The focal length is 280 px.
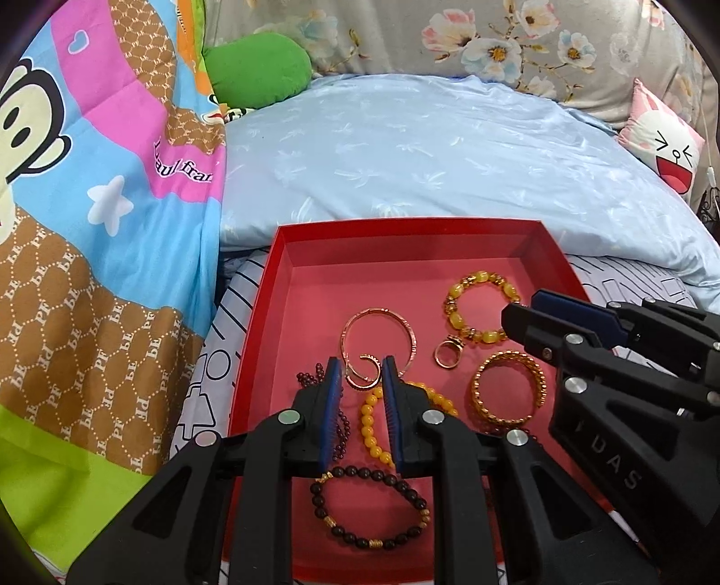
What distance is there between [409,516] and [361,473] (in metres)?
0.042

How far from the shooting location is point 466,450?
2.40 inches

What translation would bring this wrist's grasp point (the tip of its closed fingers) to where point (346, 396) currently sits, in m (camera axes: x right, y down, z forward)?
(-0.009, 0.035, 0.047)

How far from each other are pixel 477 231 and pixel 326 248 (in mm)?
133

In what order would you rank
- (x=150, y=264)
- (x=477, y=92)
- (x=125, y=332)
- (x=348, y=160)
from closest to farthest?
(x=125, y=332) → (x=150, y=264) → (x=348, y=160) → (x=477, y=92)

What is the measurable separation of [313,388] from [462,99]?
30.13 inches

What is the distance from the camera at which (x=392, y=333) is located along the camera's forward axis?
20.6 centimetres

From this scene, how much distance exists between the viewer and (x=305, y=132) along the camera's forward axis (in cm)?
39.2

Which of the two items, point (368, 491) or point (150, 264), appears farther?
point (150, 264)

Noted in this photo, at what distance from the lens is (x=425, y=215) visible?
0.233 m

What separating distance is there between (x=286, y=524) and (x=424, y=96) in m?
0.779

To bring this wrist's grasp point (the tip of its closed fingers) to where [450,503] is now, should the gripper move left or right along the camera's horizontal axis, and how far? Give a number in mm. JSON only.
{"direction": "right", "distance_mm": 20}

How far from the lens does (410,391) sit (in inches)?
3.71

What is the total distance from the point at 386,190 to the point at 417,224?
0.065m

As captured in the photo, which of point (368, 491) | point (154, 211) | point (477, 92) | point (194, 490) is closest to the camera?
point (194, 490)

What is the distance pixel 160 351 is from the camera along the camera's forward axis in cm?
17.7

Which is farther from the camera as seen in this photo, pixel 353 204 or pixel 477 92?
pixel 477 92

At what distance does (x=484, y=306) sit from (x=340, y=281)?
0.125m

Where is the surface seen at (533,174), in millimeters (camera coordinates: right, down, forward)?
(235, -160, 296)

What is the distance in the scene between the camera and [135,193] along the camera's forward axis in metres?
0.209

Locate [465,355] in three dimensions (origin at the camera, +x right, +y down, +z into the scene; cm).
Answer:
(7.8, 4.6, 18.9)

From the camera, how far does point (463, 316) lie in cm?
21.0

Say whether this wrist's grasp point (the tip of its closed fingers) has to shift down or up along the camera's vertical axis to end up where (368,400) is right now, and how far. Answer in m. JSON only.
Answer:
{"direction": "down", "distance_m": 0.035}

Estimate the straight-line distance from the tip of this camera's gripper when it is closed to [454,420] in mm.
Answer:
64

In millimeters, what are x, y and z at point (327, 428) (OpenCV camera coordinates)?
(-10, 42, 78)

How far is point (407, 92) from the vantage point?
1.909 feet

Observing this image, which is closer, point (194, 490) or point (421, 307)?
point (194, 490)
